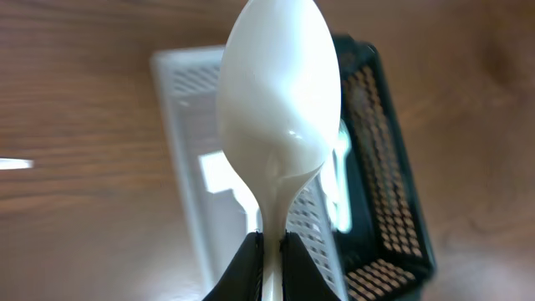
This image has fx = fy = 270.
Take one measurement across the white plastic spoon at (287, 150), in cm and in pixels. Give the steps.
Real size ≈ 3.4 cm
Endpoints: (223, 150), (331, 150)
Apparent size = 331 − 223 = 108 px
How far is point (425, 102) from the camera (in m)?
0.466
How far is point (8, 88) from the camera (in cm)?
27.6
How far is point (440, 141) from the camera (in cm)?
46.5
